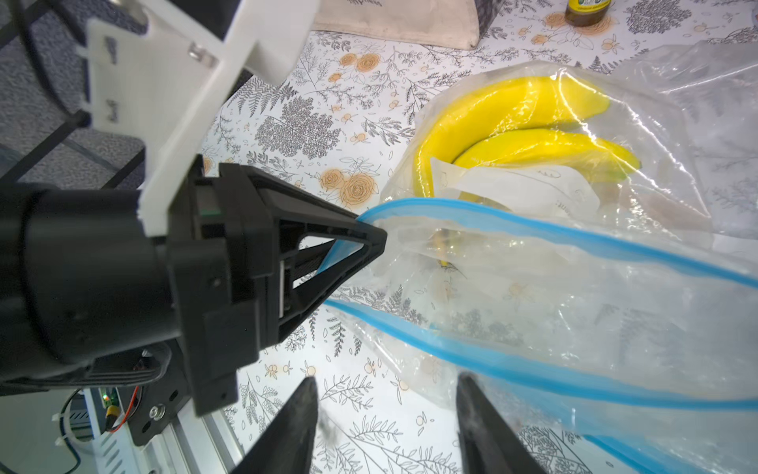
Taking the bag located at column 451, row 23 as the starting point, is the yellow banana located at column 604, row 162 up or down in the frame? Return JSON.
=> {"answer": "down"}
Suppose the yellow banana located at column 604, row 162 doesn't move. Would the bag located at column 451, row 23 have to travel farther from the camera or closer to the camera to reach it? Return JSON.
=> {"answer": "closer"}
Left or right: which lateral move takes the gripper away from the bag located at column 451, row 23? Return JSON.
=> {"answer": "left"}
